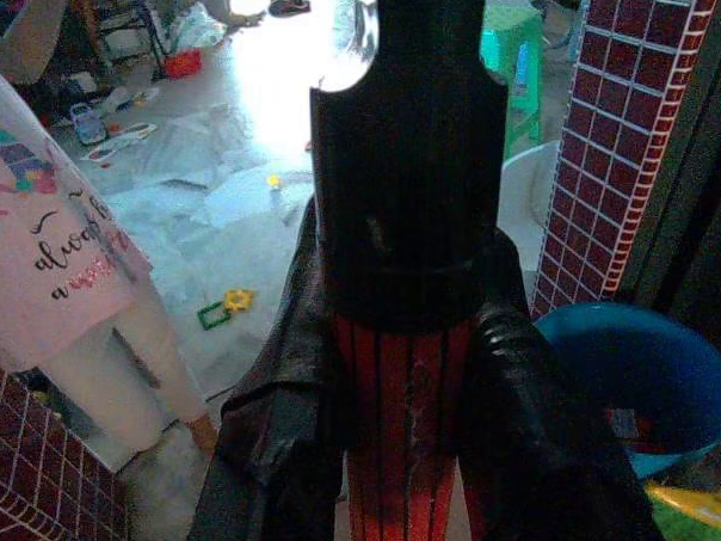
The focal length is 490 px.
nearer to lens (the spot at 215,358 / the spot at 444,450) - the spot at 444,450
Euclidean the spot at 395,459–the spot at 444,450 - 0.8 centimeters
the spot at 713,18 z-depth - 53.1 centimeters
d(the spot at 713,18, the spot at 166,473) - 105.3 centimeters
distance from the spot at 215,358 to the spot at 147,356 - 33.7 centimeters
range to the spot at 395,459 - 7.9 centimeters
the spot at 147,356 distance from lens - 73.6 centimeters
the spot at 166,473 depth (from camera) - 89.1 centimeters
